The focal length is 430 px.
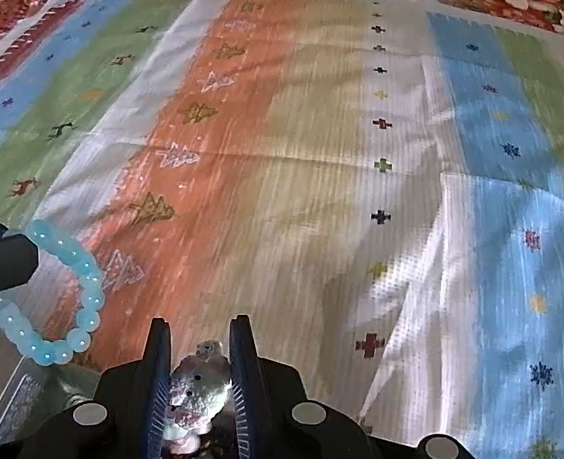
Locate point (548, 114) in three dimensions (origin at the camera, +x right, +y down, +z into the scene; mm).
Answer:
(341, -139, 453)

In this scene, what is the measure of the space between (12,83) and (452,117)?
57.1 centimetres

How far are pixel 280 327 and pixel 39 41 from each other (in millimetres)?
618

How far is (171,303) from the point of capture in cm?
29.8

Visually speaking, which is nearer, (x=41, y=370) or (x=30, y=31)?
(x=41, y=370)

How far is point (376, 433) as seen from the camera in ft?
0.77

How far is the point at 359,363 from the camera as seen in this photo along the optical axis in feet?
0.89

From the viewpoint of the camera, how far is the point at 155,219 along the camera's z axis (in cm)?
34.8

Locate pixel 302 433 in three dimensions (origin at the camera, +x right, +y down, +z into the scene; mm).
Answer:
(5, 38, 75)

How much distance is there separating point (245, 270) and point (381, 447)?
0.25 metres

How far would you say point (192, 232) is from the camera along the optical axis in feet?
1.12

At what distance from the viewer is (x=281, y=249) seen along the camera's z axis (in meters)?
0.33

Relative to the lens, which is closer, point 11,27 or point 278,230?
point 278,230

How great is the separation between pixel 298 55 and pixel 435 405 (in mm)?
425

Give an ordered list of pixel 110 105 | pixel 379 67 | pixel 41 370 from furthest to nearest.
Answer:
pixel 379 67
pixel 110 105
pixel 41 370

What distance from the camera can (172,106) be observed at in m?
0.45

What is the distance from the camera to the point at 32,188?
366 mm

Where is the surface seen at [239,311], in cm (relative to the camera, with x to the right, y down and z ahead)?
(-2.9, 5.7, 29.7)

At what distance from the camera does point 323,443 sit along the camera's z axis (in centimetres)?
7.2

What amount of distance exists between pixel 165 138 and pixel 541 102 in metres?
0.47

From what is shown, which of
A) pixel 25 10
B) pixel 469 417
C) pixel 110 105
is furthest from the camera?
pixel 25 10

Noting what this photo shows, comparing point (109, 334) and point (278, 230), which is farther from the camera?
point (278, 230)

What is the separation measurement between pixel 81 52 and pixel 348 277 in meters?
0.50
